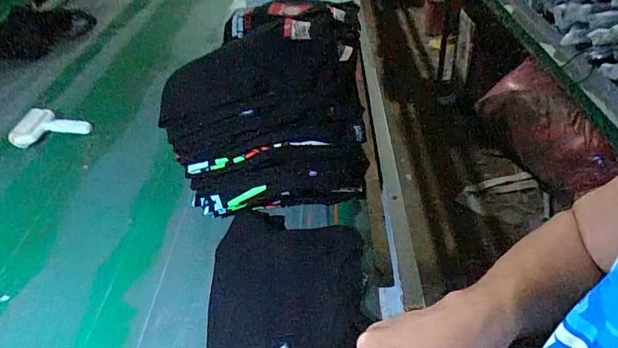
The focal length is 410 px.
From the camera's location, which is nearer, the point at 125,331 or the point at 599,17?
the point at 125,331

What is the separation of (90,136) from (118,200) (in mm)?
272

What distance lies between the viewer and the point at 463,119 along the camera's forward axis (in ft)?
6.937

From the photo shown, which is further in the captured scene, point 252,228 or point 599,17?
point 599,17

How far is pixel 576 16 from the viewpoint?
3.454 ft

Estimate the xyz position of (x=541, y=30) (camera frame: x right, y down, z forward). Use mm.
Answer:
(658, -406, 1139)

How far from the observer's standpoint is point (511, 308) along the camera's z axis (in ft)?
1.017

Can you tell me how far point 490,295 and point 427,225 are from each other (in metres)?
1.696

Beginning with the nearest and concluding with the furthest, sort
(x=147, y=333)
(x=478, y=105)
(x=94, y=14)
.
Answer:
(x=147, y=333)
(x=94, y=14)
(x=478, y=105)

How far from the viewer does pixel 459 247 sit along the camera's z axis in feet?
6.001

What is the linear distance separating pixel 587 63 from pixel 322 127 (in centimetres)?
76.7

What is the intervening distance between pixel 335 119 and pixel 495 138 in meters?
1.650

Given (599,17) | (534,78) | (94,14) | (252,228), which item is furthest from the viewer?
(534,78)

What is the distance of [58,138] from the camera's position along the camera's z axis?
947 millimetres

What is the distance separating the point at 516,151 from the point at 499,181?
0.161 m

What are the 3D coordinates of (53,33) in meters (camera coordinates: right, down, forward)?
(-0.824, -0.452, 1.338)

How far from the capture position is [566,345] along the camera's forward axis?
0.275 metres

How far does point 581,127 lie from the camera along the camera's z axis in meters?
1.566

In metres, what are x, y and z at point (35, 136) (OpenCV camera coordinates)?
(-0.619, -0.085, 0.944)

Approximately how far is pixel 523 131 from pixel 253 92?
5.403 feet

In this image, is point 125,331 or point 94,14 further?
point 94,14

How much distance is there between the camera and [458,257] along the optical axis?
181.4 centimetres

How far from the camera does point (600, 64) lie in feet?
3.082
